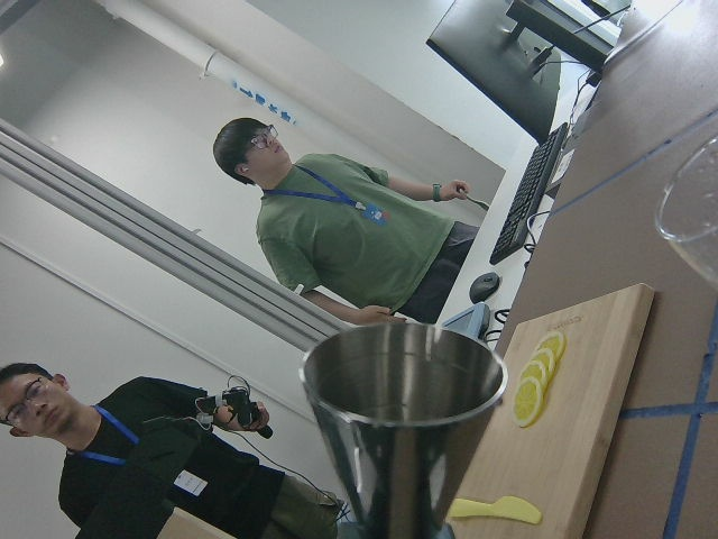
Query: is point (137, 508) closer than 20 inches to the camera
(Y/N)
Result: N
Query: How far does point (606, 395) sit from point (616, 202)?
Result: 13.2 inches
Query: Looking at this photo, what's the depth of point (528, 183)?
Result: 55.9 inches
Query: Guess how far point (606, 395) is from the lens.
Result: 19.4 inches
